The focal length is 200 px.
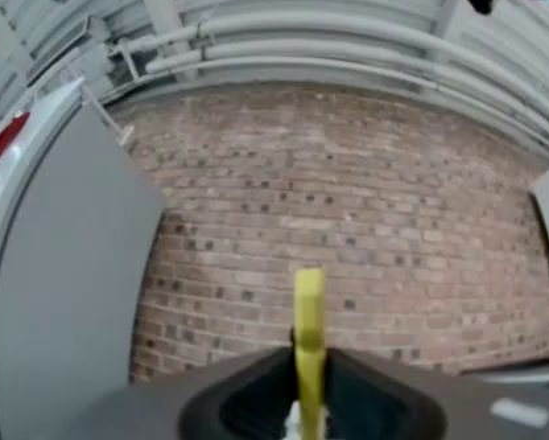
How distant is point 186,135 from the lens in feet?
3.55

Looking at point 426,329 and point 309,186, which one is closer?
point 426,329

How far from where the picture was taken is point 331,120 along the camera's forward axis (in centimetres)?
101.1

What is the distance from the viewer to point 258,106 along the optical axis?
1.13 m

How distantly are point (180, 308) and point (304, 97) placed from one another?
1278 millimetres

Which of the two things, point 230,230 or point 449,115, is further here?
point 449,115

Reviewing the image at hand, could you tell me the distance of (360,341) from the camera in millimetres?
533

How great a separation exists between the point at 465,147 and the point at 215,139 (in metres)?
1.45

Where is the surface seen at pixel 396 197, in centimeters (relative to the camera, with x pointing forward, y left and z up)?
(75.9, -51.6, 11.0)

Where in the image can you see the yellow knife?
[308,361]

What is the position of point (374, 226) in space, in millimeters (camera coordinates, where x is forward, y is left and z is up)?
(711, -384, -18)

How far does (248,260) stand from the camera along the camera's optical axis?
711mm

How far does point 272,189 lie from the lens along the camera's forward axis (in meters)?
0.84

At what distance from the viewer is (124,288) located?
0.57 meters

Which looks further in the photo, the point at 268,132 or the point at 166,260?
the point at 268,132

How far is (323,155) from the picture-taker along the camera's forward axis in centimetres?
89.7

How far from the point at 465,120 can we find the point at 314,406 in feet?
6.00

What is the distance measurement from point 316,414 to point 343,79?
1637mm
